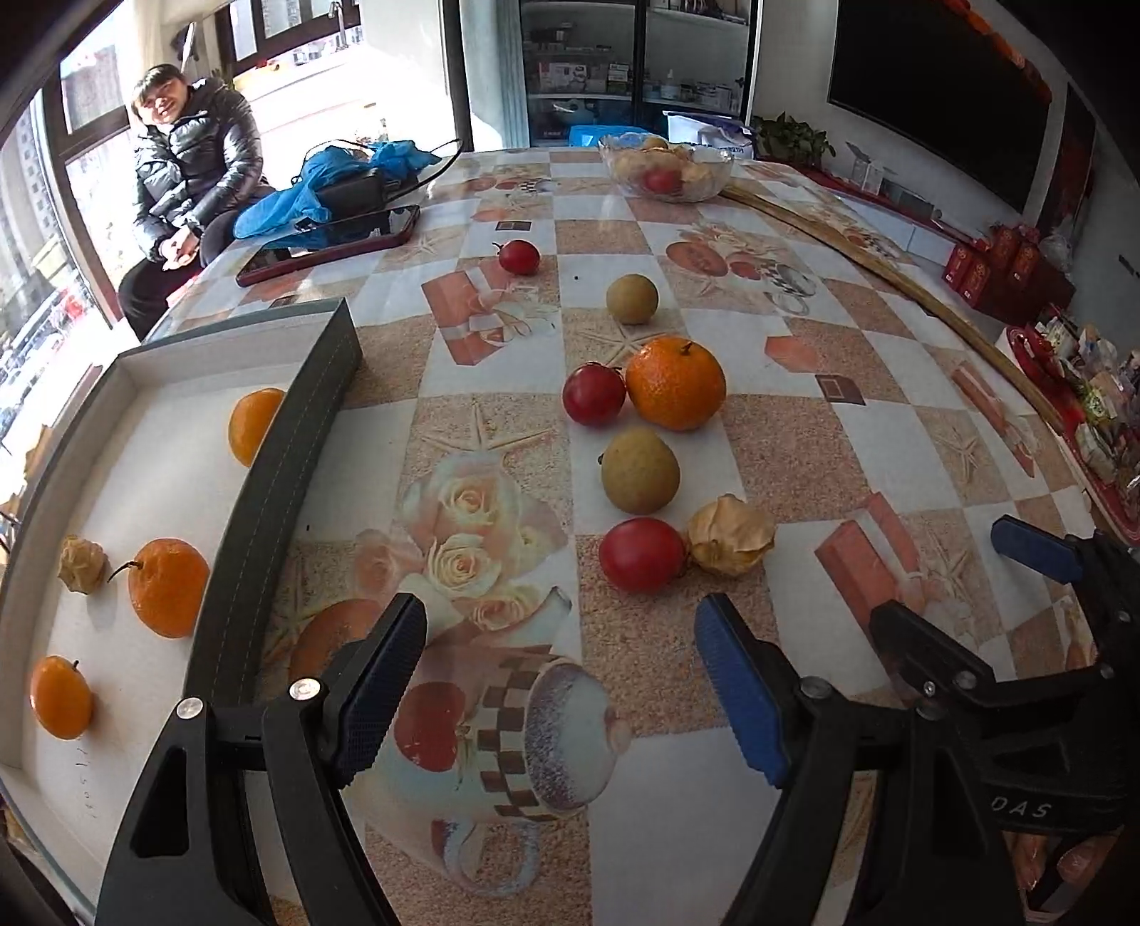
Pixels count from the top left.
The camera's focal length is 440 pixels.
Input: I'd like to know the width of the red fruit at (643,551). Give it in millimeters.
Output: ~23 mm
Input: I want the one farther from the camera, the phone or the red fruit at (643,551).
Output: the phone
Input: need distance the phone at (382,229) to the red fruit at (643,551)
Give it in millimeters.
Output: ~321 mm
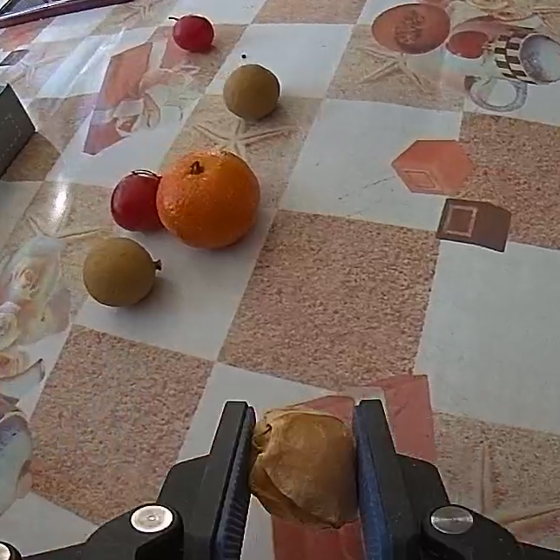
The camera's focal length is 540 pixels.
Input: I'd like to know the width of the large orange. Give it in millimeters.
Output: ~36 mm
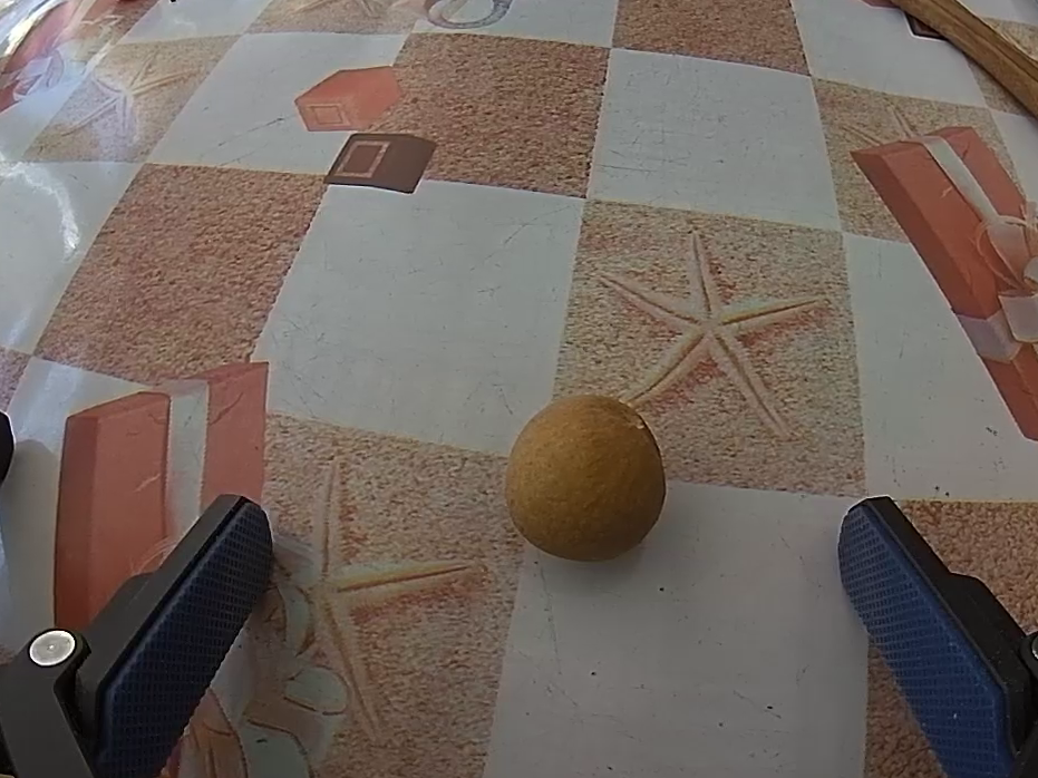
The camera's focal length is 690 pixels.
Input: I'd like to know the width of the round tan-yellow fruit at (587,466). Give it in millimeters.
Output: ~23 mm
